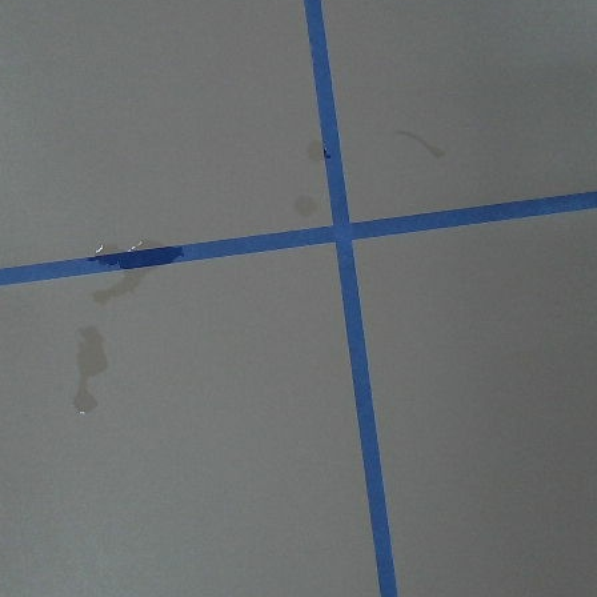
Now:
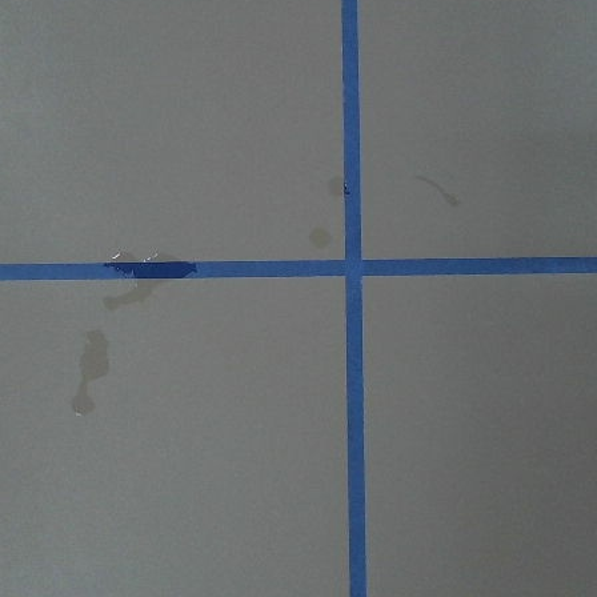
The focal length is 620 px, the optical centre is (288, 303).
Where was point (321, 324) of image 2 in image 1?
[317, 294]
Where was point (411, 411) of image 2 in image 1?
[417, 371]
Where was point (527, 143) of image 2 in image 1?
[506, 83]
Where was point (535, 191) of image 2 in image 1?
[519, 132]
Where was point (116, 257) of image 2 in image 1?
[100, 250]
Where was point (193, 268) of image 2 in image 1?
[180, 252]
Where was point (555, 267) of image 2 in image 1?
[548, 207]
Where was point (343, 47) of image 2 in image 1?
[306, 6]
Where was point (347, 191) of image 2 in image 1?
[327, 154]
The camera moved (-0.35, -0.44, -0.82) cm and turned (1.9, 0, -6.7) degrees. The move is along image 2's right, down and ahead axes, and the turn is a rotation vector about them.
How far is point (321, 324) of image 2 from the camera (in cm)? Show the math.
Match in image 1: (317, 294)
Lens distortion: small
Corrected for the turn = (317, 294) rotated by (-1.9, 0, 6.7) degrees = (317, 318)
Disparity in y = 318 − 324 = -6 px, too small to triangulate
Estimated depth ≈ 37.8 cm
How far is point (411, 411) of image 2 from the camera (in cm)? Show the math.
Match in image 1: (417, 371)
Lens distortion: small
Corrected for the turn = (417, 371) rotated by (-1.9, 0, 6.7) degrees = (408, 407)
Disparity in y = 407 − 411 = -4 px, too small to triangulate
Estimated depth ≈ 37.5 cm
